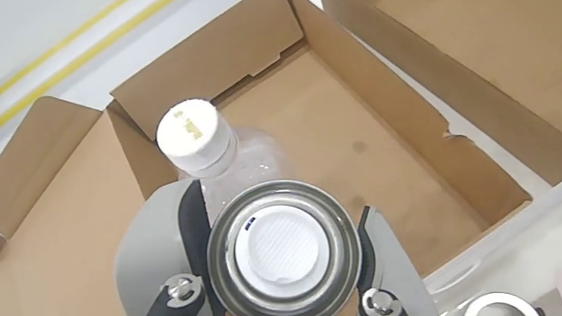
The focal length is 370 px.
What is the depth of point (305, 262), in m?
0.107
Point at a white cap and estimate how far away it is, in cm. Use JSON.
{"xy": [281, 245], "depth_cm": 11.0}
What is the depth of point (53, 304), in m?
0.344
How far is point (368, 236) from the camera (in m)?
0.119
